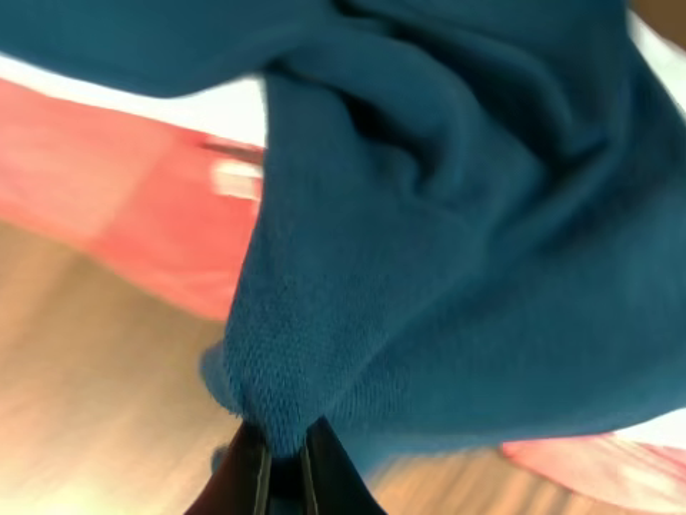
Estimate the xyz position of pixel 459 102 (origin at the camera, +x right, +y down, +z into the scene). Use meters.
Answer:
(0.060, -0.082, 0.251)

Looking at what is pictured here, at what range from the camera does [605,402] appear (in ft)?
0.761

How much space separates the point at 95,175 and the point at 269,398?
236mm

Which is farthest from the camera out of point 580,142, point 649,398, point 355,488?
point 580,142

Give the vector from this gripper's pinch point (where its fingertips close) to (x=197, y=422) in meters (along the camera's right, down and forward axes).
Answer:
(-0.071, 0.058, 0.159)

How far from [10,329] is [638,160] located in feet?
1.171

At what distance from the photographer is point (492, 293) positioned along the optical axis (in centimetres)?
23.8

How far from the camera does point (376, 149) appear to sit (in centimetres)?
25.5

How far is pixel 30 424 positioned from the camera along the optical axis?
248 mm

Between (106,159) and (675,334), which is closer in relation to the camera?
(675,334)

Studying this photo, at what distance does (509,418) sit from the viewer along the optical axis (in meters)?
0.234

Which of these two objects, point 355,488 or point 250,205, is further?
point 250,205

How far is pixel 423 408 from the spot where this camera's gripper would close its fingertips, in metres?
0.148

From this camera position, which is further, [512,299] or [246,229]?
[246,229]

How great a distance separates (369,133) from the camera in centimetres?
25.8

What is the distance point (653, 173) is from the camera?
24.6 cm

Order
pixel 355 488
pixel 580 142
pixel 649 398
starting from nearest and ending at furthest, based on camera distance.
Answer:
pixel 355 488 → pixel 649 398 → pixel 580 142

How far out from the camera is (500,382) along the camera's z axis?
0.232 meters

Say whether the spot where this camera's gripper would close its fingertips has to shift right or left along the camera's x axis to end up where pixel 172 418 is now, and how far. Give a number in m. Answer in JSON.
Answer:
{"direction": "left", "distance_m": 0.086}

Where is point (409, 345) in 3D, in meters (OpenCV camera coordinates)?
(0.032, 0.043, 0.231)

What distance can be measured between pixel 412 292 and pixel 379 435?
70mm

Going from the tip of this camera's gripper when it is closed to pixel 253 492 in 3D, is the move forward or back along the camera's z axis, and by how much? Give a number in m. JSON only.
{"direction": "back", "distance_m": 0.035}

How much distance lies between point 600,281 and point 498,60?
0.415 feet

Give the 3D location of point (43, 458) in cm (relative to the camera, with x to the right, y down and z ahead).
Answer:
(-17.0, 11.5, 24.6)

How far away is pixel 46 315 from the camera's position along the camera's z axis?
10.08 inches

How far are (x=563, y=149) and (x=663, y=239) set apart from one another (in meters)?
0.063

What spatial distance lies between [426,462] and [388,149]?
0.560 ft
